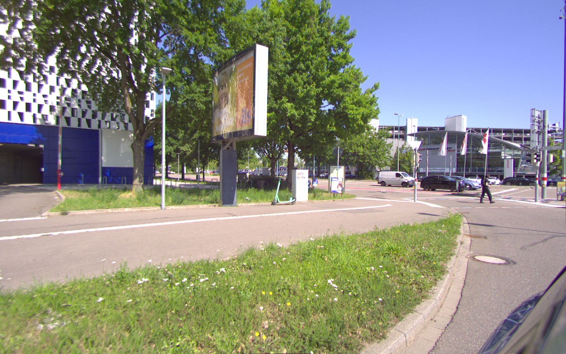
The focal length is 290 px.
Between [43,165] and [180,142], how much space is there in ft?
107

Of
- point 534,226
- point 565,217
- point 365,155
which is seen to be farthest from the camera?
point 365,155

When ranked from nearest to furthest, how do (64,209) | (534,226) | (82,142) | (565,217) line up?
1. (64,209)
2. (534,226)
3. (565,217)
4. (82,142)

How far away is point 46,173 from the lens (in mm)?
23274

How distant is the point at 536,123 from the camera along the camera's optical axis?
68.8 ft

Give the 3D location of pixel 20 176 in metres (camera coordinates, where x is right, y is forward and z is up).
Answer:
(-25.56, 28.94, -0.29)

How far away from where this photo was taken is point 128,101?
1585 centimetres

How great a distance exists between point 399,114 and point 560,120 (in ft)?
64.6

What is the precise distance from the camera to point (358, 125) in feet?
73.5

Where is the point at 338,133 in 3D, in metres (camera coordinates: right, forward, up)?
(4.65, 23.02, 3.02)

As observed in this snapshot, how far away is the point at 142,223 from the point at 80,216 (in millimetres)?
2191

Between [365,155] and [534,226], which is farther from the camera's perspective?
[365,155]

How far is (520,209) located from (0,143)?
3530 centimetres

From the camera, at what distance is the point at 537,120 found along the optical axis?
68.4 feet

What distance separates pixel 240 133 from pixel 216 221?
3175 mm

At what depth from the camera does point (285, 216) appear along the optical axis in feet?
30.3

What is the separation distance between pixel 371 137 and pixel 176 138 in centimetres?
3982

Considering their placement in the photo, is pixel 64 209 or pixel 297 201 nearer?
pixel 64 209

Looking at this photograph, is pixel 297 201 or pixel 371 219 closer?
pixel 371 219

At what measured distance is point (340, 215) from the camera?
9.75 m

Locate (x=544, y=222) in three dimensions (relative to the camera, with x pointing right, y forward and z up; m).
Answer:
(8.82, 9.74, -1.57)

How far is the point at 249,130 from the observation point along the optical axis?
9.58 meters

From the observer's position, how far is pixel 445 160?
68.7m
